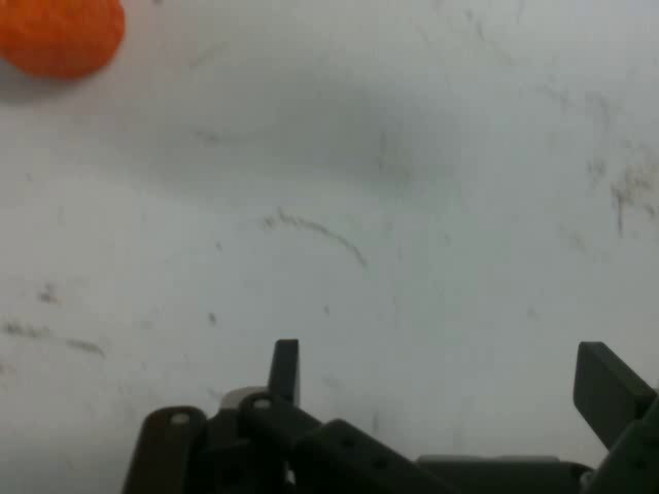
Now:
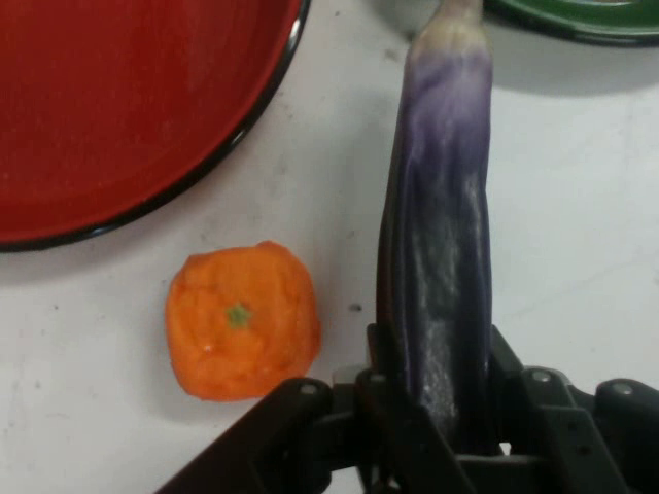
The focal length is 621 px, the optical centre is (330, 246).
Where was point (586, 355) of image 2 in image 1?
[354, 44]
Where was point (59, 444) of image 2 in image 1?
out of view
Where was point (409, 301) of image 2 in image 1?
out of view
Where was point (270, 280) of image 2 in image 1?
out of view
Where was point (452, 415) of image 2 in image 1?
out of view
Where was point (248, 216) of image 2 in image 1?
out of view
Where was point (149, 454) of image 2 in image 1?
out of view
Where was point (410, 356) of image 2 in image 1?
out of view
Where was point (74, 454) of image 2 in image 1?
out of view
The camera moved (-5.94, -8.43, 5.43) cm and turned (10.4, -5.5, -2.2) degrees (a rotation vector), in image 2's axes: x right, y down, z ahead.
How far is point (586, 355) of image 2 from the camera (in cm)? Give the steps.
Match in image 1: (354, 44)
Lens distortion: small
Without the rotation = (354, 44) rotated by (-10.4, 5.5, 2.2) degrees = (417, 164)
Shift in y = 164 − 355 = -191 px
Pixels from centre = 164 − 246 = -82 px
Depth = (focal length × move down − pixels from centre × move ahead) ÷ shift = (621 × (-8.43) − (-82) × 5.43) ÷ (-191) = (-5235.03 − (-445.26)) ÷ (-191) = -4789.77 ÷ (-191) = 25.1 cm
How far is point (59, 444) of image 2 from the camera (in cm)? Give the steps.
Match in image 1: out of view, so can't triangulate
Estimated depth ≈ 25.7 cm
